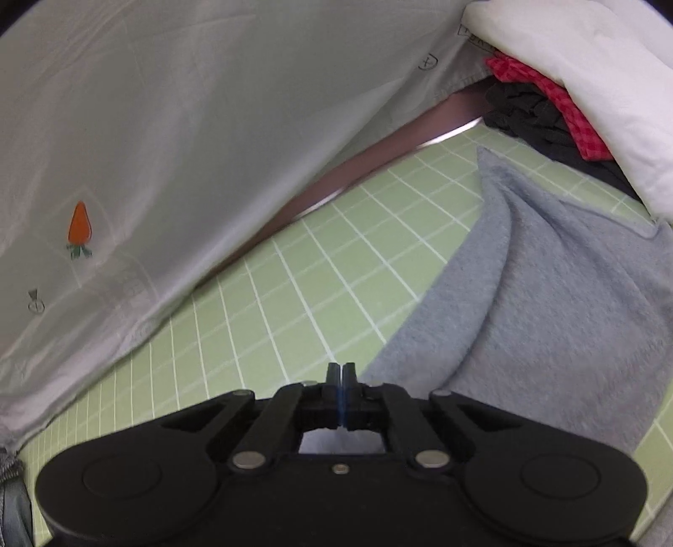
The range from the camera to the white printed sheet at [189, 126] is 23.1 cm.
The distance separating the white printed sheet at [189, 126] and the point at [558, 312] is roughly 34.0 cm.
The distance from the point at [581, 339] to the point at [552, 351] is 2.7 cm.
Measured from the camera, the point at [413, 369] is 18.9 cm away.
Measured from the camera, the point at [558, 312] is 18.7 cm away.
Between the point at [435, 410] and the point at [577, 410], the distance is 14.0 cm.
